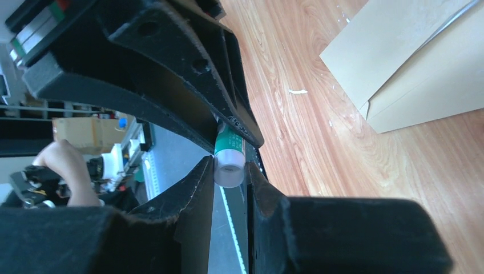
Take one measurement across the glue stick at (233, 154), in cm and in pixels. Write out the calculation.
Physical span ~ 1.8 cm
Edge pixels: (214, 154), (244, 155)
Apparent span = sqrt((244 - 214)**2 + (155 - 154)**2) = 30 px
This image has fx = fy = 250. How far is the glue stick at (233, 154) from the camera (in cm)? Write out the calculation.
Depth = focal length * physical span / apparent span = 250 * 1.8 / 30 = 15.0 cm
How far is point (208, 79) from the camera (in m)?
0.121
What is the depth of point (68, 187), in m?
0.897
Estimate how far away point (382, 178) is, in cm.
26.2
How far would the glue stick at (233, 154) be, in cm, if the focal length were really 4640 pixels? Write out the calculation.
Depth = focal length * physical span / apparent span = 4640 * 1.8 / 30 = 278.4 cm
